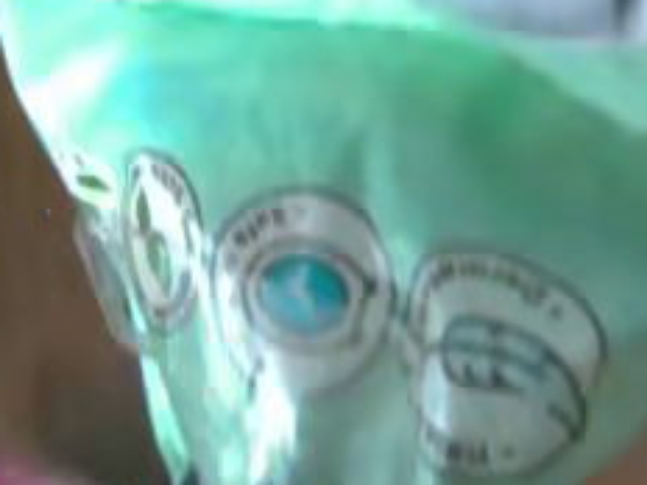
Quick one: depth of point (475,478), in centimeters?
About 6.4 centimeters
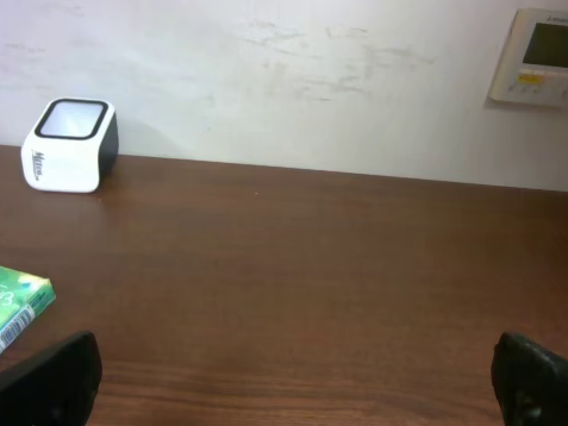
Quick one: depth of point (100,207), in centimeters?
About 47.3 centimeters
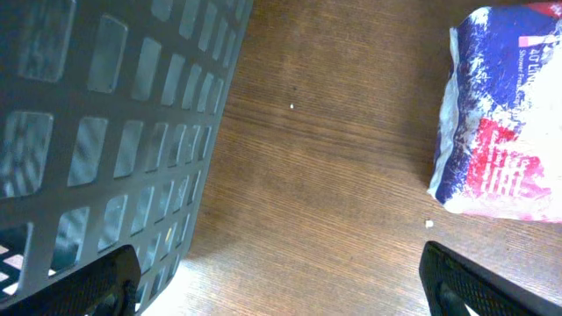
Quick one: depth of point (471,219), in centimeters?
About 23.0 centimeters
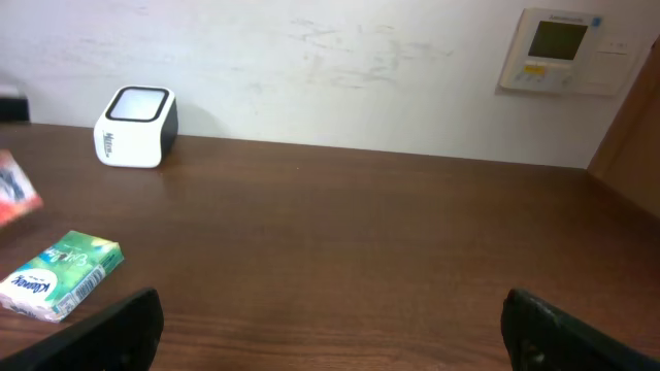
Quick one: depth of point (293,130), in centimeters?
About 63.2 centimeters
